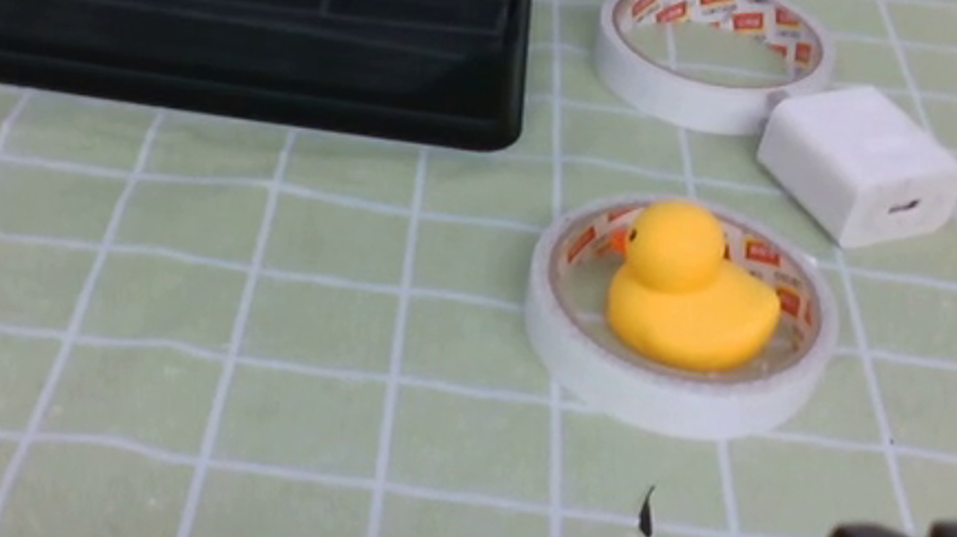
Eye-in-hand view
Question: Is the white charger's width under 28 millimetres? Yes or no?
Answer: No.

Question: Who's closer to the camera, the tape roll or the yellow duck?
Answer: The yellow duck.

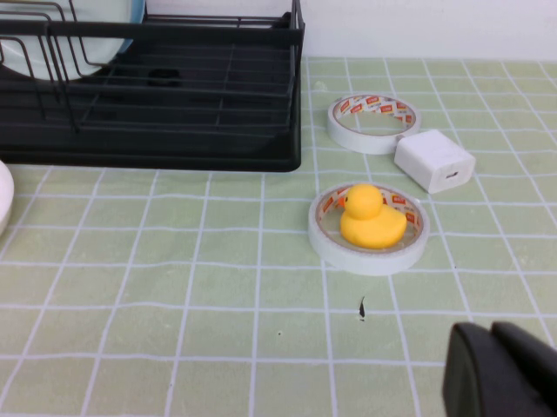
Question: Is the white charger block's width under 26 millimetres? Yes or no?
Answer: No.

Question: Who's closer to the camera, the rack or the yellow rubber duck?
Answer: The yellow rubber duck.

